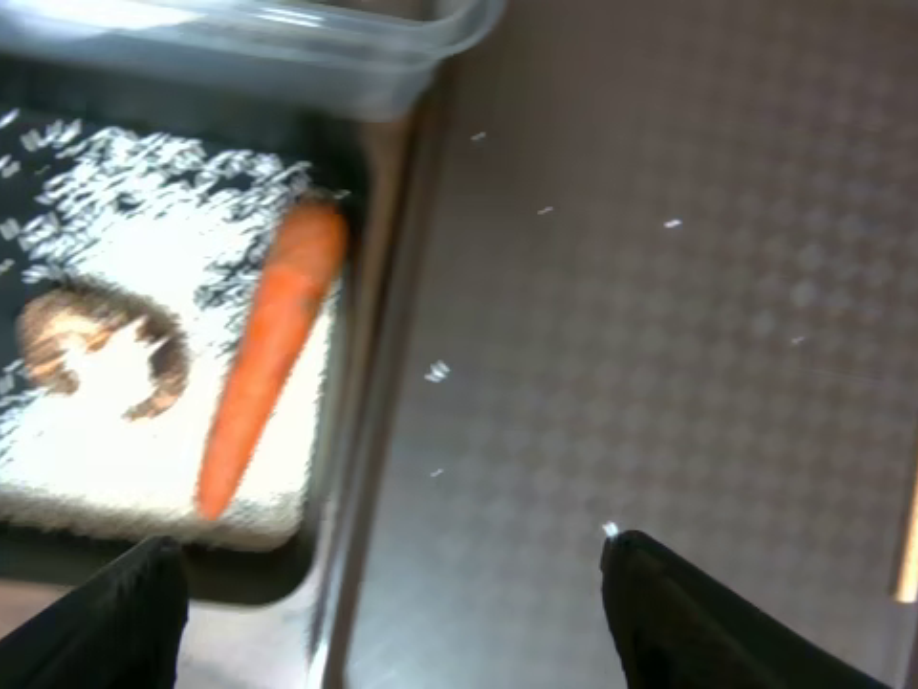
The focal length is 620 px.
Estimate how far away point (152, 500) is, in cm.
25.8
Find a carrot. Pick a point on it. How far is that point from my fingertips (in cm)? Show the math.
Where the fingertips would meet: pixel (390, 565), depth ≈ 9.5 cm
Carrot: pixel (308, 242), depth ≈ 23.4 cm
Ahead = object depth − fingertip depth = 23.4 − 9.5 = 13.9 cm
Right of the fingertips ≈ -3.2 cm
Down from the fingertips ≈ -7.2 cm
Straight-line distance = √(ahead² + right² + down²) = √(13.9² + (-3.2)² + (-7.2)²) = 16.0 cm
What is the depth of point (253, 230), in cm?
26.0
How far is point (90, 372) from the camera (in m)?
0.24
